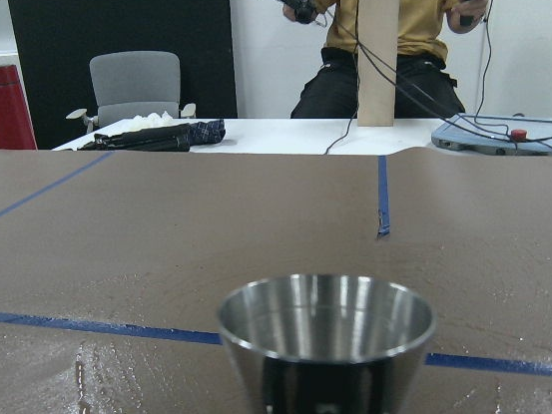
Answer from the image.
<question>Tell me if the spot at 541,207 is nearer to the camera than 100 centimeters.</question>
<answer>Yep</answer>
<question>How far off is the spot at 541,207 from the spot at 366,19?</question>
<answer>81.4 centimeters</answer>
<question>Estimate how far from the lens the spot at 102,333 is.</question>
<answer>30.1 centimeters</answer>
